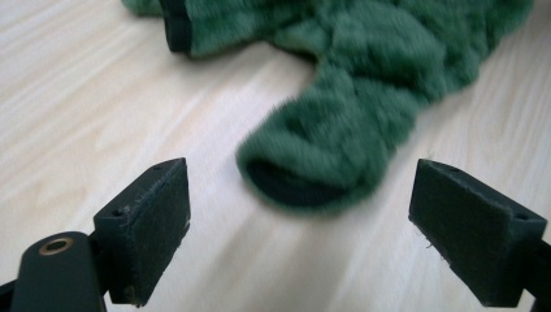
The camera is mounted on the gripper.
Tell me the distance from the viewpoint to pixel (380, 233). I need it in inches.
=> Pixel (380, 233) sits about 5.3 inches away.
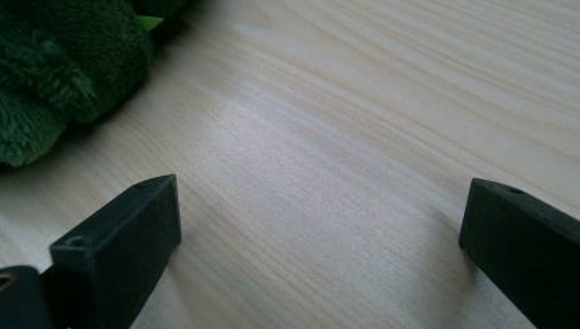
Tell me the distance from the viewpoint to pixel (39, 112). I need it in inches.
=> Pixel (39, 112) sits about 3.8 inches away.
